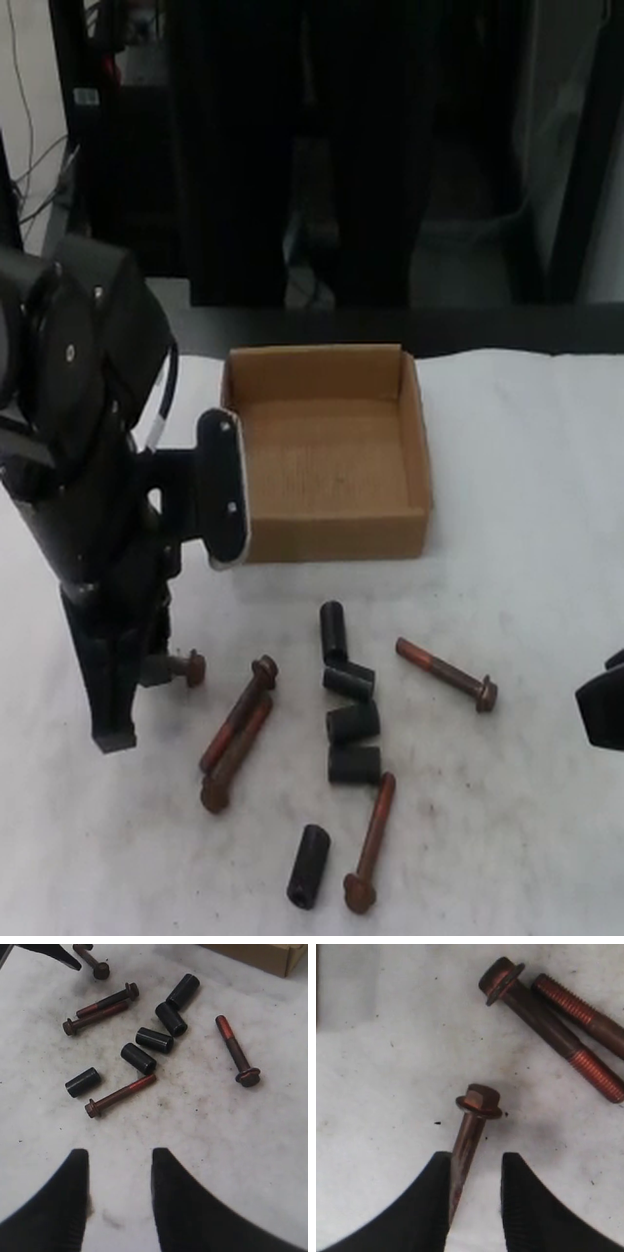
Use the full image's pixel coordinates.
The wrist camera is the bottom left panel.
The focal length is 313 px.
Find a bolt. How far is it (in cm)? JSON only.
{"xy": [120, 1093], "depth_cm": 30.2}
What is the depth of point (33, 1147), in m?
0.324
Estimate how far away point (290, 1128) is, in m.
0.257
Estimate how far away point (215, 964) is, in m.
0.333
